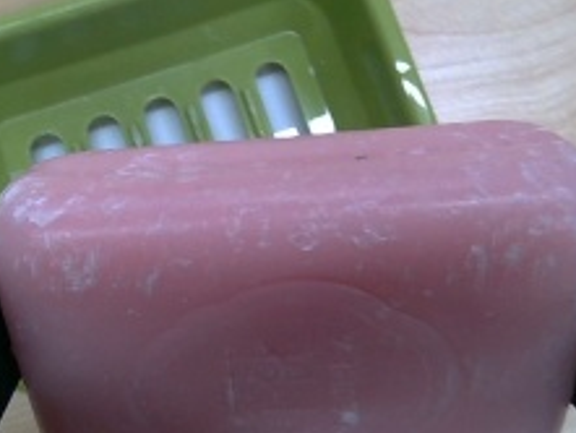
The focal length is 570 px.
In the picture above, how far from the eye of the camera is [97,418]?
76mm

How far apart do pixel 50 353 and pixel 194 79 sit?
0.109m

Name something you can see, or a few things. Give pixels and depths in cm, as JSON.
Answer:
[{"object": "green dish", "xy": [155, 108], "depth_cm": 16.2}]

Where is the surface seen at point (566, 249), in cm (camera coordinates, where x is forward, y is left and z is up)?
(7.1, -3.2, -0.4)

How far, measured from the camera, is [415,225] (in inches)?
2.66

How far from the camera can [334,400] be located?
0.076m

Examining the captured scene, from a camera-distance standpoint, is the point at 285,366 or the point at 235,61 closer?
the point at 285,366

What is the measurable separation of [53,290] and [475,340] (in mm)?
54

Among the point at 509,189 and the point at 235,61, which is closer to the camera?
the point at 509,189

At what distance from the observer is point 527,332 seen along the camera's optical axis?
7.5 cm

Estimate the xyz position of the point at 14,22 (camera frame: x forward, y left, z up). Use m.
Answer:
(0.133, 0.068, 0.048)

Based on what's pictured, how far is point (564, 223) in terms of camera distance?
0.069m

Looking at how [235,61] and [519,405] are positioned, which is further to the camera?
[235,61]

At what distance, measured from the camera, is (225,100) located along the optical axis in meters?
0.166

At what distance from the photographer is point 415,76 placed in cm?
14.7

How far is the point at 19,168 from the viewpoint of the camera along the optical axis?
0.154 meters

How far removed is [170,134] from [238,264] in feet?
0.341

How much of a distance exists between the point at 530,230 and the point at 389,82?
0.088 m
